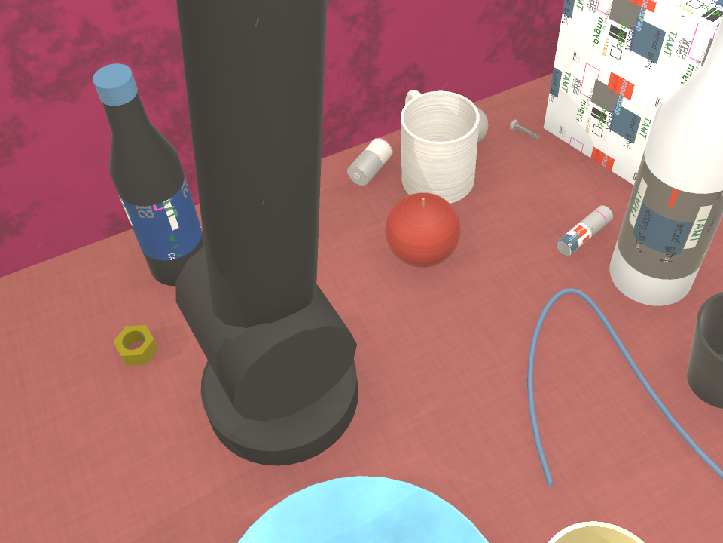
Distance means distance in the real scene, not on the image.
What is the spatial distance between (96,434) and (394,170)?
0.403 metres

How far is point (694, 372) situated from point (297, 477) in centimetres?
34.0

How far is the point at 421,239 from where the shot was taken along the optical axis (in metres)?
0.745

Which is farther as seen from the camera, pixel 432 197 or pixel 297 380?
pixel 432 197

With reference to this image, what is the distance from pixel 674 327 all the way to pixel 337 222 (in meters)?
0.337

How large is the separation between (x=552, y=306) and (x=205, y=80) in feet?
1.455

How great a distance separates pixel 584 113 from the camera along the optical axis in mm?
841

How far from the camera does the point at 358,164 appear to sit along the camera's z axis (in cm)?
84.8

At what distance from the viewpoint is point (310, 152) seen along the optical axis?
47.3 centimetres

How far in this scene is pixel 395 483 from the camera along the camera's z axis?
0.633 m

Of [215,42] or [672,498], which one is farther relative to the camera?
[672,498]

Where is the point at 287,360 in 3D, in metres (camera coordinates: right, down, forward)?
(-0.052, 0.062, 0.572)

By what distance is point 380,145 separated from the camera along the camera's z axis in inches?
34.02

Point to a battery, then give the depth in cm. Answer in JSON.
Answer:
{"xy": [370, 161], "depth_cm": 85.2}

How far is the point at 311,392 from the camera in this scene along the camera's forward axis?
24.45 inches

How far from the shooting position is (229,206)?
0.483m

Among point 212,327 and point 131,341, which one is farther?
point 131,341

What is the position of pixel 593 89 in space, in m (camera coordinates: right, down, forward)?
(0.231, -0.181, 0.812)

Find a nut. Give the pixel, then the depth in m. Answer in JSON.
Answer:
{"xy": [132, 337], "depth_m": 0.751}
